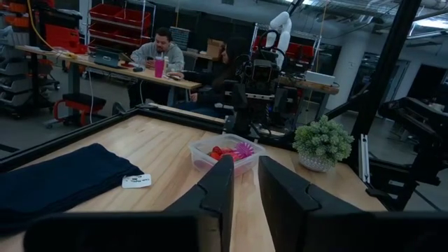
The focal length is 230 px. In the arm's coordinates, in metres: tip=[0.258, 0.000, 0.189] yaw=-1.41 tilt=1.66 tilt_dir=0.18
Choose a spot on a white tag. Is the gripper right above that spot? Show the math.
White tag: at (138, 181)
Spot straight below the gripper: below the picture
Error right in the picture ~ -0.130 m
Error up in the picture ~ 0.284 m
Picture right, in the arm's axes = (cos(yaw), sin(yaw)) = (cos(-1.41), sin(-1.41)) = (0.160, -0.987)
Picture up, in the arm's axes = (-sin(yaw), cos(yaw)) = (0.987, 0.160)
Move = error right * picture right + error up * picture up = -0.130 * (0.160, -0.987) + 0.284 * (0.987, 0.160) = (0.260, 0.174) m
New position = tip + move = (0.258, 0.000) + (0.260, 0.174) = (0.518, 0.174) m
Distance to move = sqrt(0.260**2 + 0.174**2) = 0.313 m
Lined up (within 0.02 m)? 0.313 >= 0.02, so no
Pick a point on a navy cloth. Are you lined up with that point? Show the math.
Navy cloth: at (49, 186)
Spot straight below the gripper: below the picture
Error right in the picture ~ -0.244 m
Error up in the picture ~ 0.211 m
Picture right, in the arm's axes = (cos(yaw), sin(yaw)) = (cos(-1.41), sin(-1.41)) = (0.160, -0.987)
Picture up, in the arm's axes = (-sin(yaw), cos(yaw)) = (0.987, 0.160)
Move = error right * picture right + error up * picture up = -0.244 * (0.160, -0.987) + 0.211 * (0.987, 0.160) = (0.169, 0.275) m
New position = tip + move = (0.258, 0.000) + (0.169, 0.275) = (0.427, 0.275) m
Distance to move = sqrt(0.169**2 + 0.275**2) = 0.323 m
Lined up (within 0.02 m)? 0.323 >= 0.02, so no
